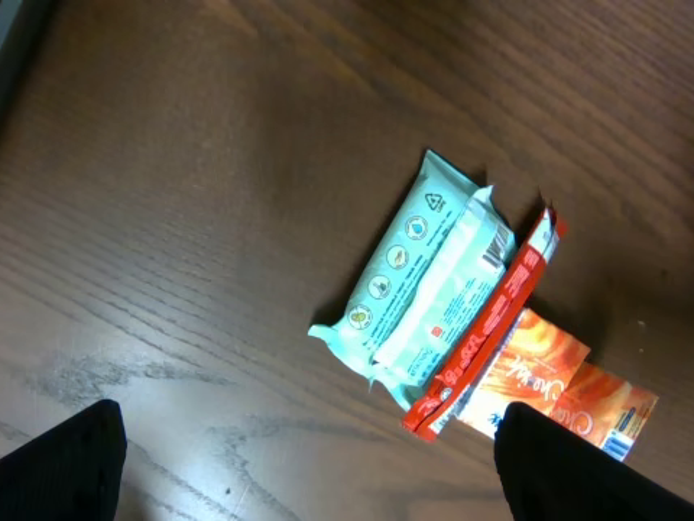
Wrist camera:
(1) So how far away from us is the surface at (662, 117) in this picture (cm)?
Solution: 30.5 cm.
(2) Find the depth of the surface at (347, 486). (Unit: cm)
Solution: 28.7 cm.
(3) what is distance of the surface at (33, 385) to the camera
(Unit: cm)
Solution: 24.3 cm.
